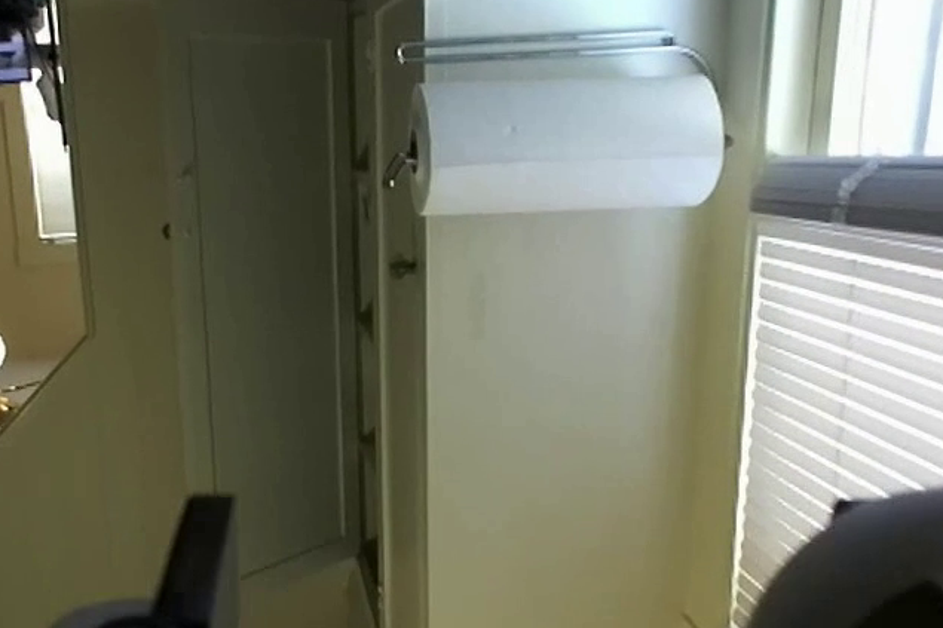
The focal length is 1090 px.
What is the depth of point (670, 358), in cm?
124.1
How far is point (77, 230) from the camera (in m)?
2.103
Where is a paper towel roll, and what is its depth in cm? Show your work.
Pixel: (532, 144)
Edges: (415, 149), (722, 140)
Apparent span = √((722 - 415)² + (149 - 140)²) = 307 px
Physical span ≈ 30.5 cm
Depth = focal length × physical span / apparent span = 1090 × 30.5 / 307 = 108.3 cm
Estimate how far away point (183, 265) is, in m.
1.869
